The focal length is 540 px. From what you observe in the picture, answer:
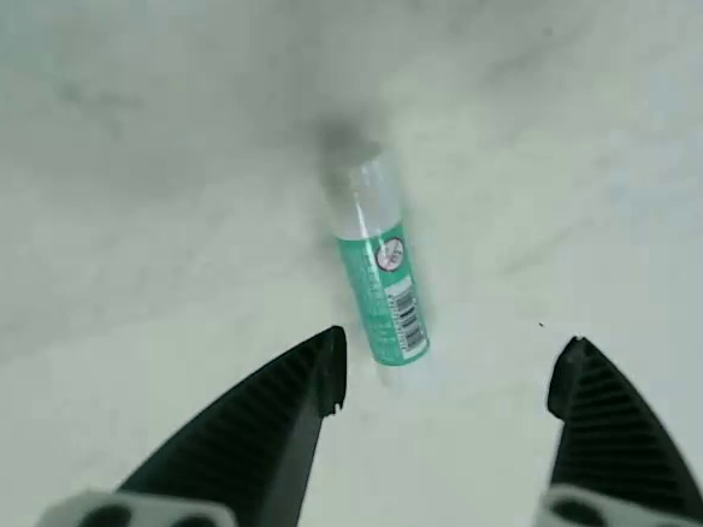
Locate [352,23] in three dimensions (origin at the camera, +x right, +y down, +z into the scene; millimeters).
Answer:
(0, -72, 163)

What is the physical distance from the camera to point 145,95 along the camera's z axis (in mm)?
166

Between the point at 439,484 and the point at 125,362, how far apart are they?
16.5 cm

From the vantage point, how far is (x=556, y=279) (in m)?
0.220

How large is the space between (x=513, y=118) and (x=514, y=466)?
182 mm

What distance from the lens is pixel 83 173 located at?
175mm

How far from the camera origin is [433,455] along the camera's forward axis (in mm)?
265

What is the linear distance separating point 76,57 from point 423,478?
0.233 m

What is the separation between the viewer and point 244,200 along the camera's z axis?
0.188 meters

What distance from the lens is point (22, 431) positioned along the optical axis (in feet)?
0.738

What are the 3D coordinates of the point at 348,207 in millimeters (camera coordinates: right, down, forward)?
(-1, -19, 186)

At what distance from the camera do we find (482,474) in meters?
0.278

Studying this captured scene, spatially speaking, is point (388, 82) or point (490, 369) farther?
point (490, 369)

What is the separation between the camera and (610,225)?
21.3 centimetres

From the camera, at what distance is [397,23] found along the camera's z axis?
0.165 meters

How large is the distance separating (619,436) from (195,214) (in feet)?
0.472

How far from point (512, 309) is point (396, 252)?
6.1 cm

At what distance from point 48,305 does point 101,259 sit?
0.028 m

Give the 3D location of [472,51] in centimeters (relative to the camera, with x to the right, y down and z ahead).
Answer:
(3.9, -6.8, 17.3)

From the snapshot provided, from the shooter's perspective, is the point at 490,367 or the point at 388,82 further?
the point at 490,367
